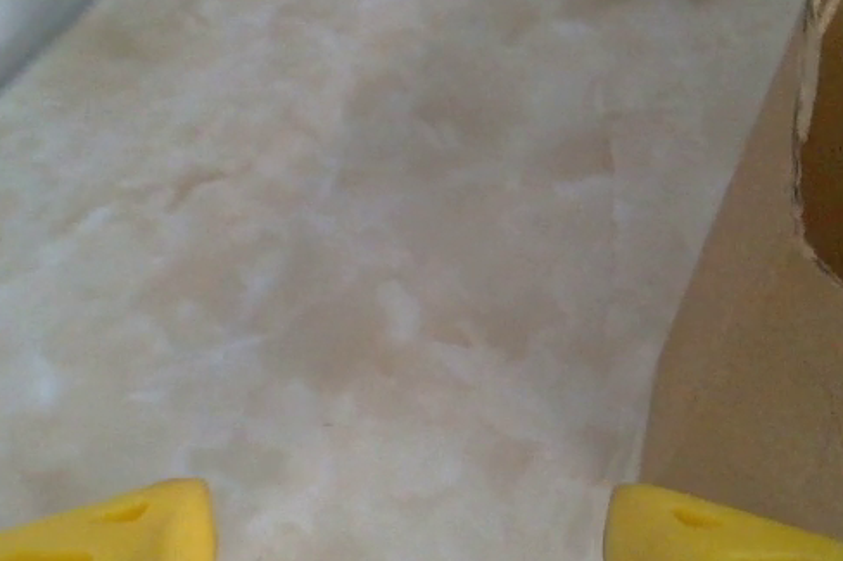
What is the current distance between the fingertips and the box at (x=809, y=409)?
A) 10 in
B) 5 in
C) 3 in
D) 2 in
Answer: C)
